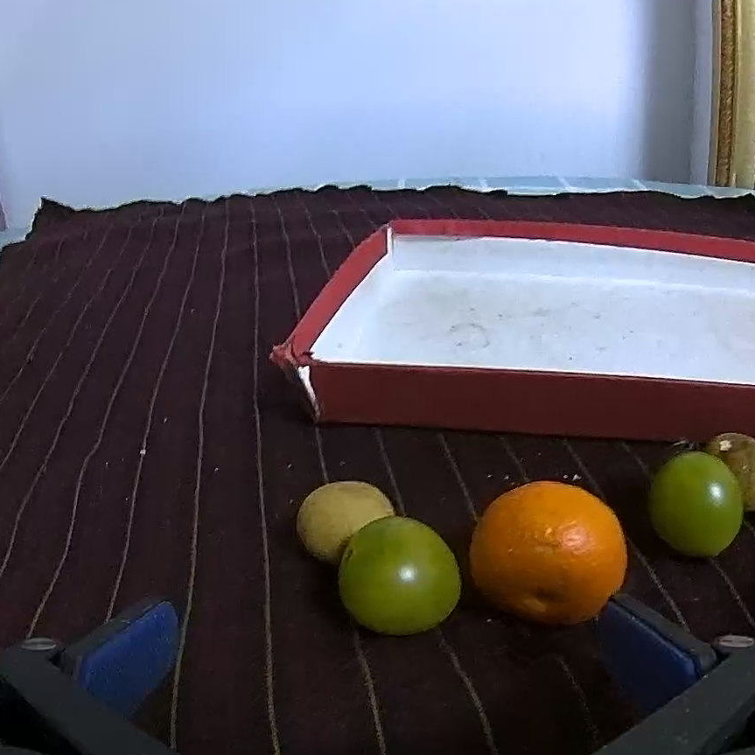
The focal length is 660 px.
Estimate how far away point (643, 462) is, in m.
0.24
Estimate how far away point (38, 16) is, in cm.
81.9
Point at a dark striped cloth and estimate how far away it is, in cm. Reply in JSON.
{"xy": [91, 436], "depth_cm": 28.1}
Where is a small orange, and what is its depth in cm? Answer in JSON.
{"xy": [548, 551], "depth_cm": 16.7}
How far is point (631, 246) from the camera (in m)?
0.38
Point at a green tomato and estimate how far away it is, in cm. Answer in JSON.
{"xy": [397, 575], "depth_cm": 17.2}
